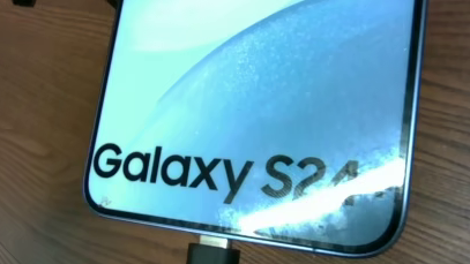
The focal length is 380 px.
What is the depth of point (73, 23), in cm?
44.8
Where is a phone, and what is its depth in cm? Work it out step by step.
Position in the image: (255, 130)
Edge pixels: (102, 92), (414, 122)
Span in pixels = sqrt((414 - 102)^2 + (122 - 92)^2) = 313 px
Actual span: about 7.3 cm
Distance = focal length * actual span / span in pixels = 380 * 7.3 / 313 = 8.9 cm
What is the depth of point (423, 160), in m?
0.221
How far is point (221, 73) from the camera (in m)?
0.086
